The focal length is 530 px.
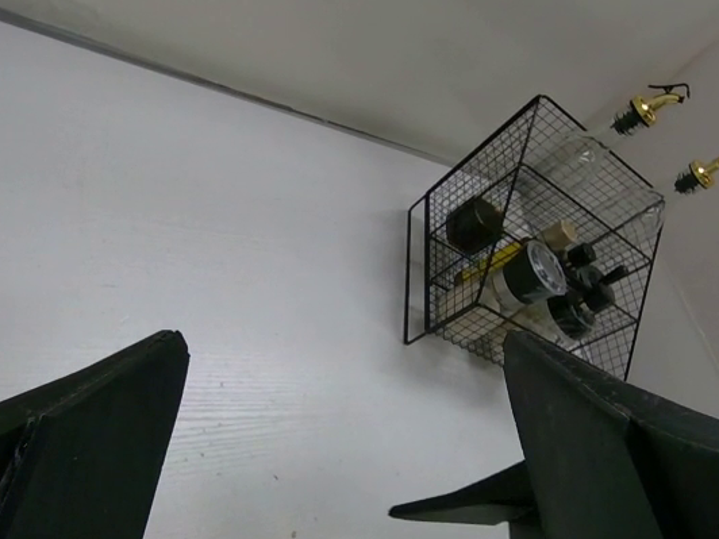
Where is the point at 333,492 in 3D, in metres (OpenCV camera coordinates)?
(-0.023, 0.196, 0.459)

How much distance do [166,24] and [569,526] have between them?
2.014 feet

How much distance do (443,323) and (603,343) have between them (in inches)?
14.64

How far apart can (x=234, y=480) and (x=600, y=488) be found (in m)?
0.38

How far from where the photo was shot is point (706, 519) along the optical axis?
6.2cm

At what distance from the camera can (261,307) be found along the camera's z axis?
51.2 cm

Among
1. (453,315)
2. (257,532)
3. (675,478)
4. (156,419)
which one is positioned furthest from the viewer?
(453,315)

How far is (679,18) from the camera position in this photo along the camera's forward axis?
2.516 feet

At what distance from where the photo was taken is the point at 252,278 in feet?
1.71

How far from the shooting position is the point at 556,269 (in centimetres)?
54.3

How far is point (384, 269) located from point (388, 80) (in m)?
0.27

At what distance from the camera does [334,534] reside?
1.446 ft

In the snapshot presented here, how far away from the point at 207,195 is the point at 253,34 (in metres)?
0.21

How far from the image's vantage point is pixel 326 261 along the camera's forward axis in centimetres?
59.4

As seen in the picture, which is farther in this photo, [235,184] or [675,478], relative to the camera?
[235,184]

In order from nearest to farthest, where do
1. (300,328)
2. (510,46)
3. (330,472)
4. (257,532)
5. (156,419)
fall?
(156,419), (257,532), (330,472), (300,328), (510,46)

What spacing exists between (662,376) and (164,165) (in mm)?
788

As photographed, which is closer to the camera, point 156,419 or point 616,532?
point 616,532

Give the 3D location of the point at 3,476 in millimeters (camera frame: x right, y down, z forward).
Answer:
(-51, 29, 74)

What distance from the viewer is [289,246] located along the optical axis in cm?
57.3

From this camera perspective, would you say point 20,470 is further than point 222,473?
No

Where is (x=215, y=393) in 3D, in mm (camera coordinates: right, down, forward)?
(-121, 104, 441)

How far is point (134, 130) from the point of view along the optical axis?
525 millimetres
